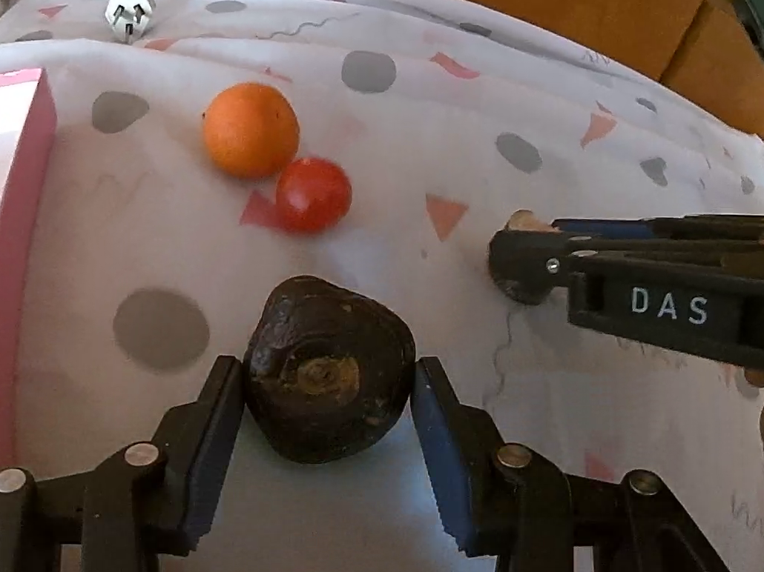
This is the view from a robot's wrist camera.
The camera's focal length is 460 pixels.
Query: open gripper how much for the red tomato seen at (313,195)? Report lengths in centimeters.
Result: 2.8 centimeters
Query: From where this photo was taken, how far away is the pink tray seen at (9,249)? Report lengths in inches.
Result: 4.6 inches
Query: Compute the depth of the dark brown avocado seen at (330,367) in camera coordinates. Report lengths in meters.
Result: 0.110 meters
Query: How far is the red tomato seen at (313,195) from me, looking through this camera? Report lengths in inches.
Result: 6.4 inches
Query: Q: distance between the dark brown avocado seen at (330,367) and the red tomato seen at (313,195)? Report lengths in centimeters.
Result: 7.1 centimeters
